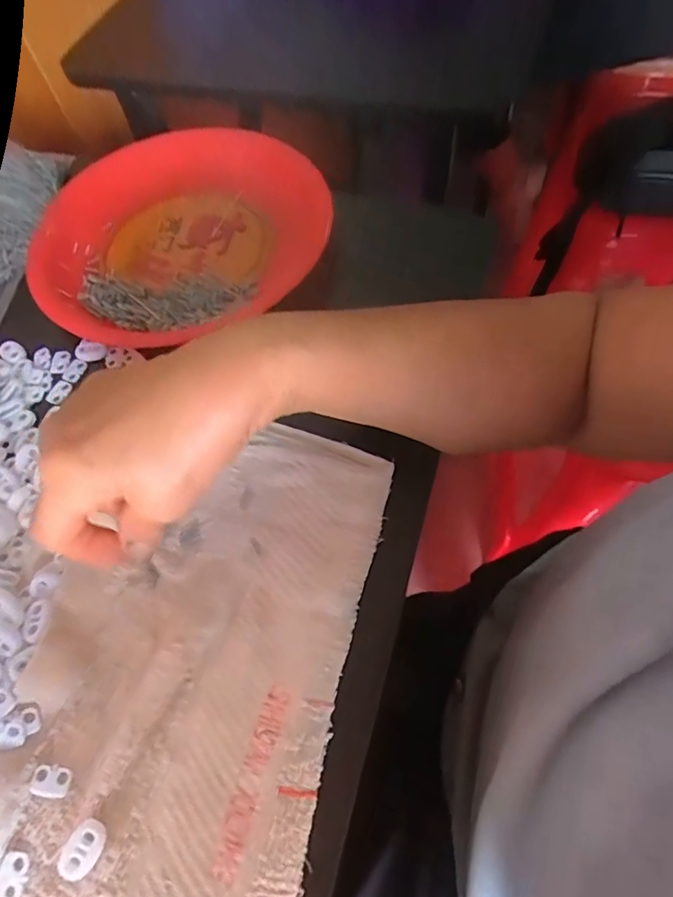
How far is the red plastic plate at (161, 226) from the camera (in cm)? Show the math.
Edges: (31, 298), (325, 183)
True size ≈ 24.9 cm
Size in the image = √((325 − 31)² + (298 − 183)²) = 316 px
Focal length ≈ 520 px
Depth = focal length × true size / size in the image = 520 × 24.9 / 316 = 41.0 cm
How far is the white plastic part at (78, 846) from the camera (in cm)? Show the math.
Edges: (101, 822), (63, 879)
True size ≈ 3.0 cm
Size in the image = √((101 − 63)² + (879 − 822)²) = 69 px
Depth = focal length × true size / size in the image = 520 × 3.0 / 69 = 22.6 cm
